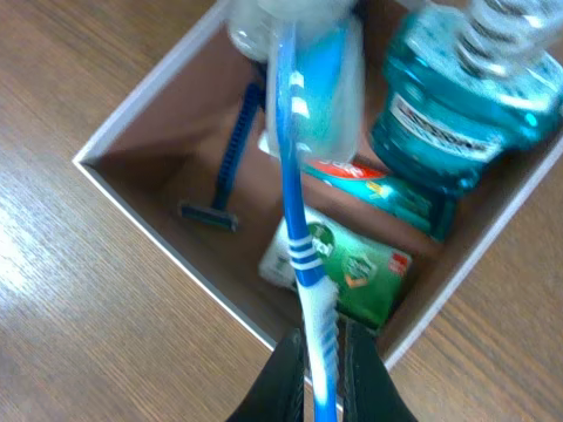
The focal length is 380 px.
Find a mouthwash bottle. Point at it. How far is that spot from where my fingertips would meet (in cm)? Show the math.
Where the fingertips would meet: at (309, 349), depth ≈ 9.5 cm
Mouthwash bottle: at (479, 82), depth ≈ 15.1 cm
Forward = object depth - fingertip depth = 15.1 - 9.5 = 5.6 cm
Right of the fingertips ≈ 6.8 cm
Down from the fingertips ≈ -8.5 cm
Distance = √(forward² + right² + down²) = √(5.6² + 6.8² + (-8.5)²) = 12.2 cm
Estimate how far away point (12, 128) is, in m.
0.317
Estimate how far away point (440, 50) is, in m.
0.154
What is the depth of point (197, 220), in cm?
28.8
